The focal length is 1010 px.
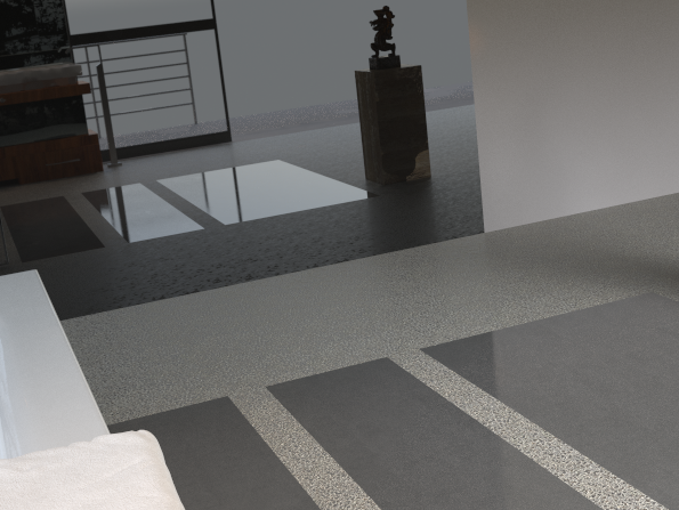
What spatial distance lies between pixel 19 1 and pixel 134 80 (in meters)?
0.53

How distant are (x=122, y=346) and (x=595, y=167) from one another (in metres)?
2.51

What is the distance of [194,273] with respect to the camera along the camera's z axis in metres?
4.32

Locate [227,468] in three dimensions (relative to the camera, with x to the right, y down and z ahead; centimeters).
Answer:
(-29, 56, 269)

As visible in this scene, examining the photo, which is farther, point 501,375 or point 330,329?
point 330,329

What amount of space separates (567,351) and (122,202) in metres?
1.93

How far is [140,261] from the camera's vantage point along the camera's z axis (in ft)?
13.9

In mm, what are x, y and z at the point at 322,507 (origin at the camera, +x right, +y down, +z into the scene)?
(-41, 599, 2435)

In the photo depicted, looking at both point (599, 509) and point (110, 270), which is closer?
point (599, 509)

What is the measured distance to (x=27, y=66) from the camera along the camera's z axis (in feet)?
12.8

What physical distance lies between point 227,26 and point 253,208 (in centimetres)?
78

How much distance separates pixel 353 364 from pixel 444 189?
5.18ft

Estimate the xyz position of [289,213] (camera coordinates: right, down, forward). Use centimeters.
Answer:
(-22, -18, 443)

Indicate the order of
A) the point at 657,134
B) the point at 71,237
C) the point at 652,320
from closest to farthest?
1. the point at 652,320
2. the point at 71,237
3. the point at 657,134

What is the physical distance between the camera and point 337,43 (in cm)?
435

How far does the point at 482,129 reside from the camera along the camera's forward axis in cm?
470

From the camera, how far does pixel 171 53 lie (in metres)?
4.10

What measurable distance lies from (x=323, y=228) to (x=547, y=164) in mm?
1174

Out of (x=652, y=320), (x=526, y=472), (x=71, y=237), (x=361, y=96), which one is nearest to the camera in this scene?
(x=526, y=472)

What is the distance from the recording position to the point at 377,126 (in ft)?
14.8

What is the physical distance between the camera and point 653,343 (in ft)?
10.6

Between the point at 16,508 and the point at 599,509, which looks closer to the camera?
the point at 16,508

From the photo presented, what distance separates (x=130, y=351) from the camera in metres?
3.68
